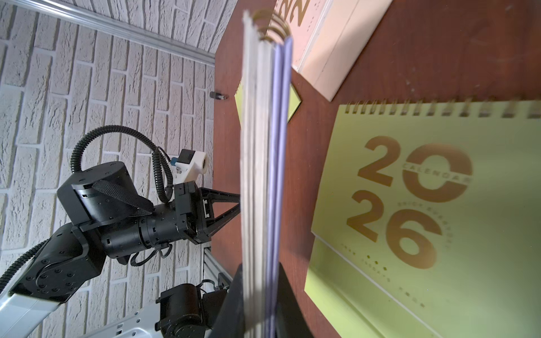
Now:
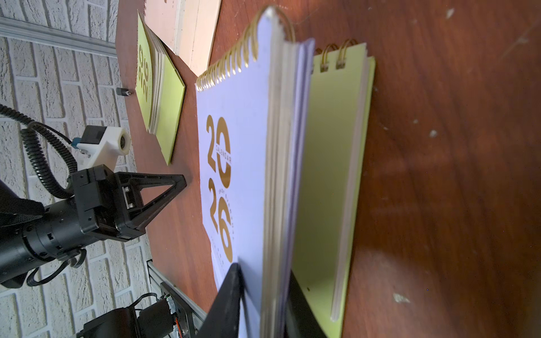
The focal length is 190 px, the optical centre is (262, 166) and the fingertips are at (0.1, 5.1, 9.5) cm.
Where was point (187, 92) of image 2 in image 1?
[301, 107]
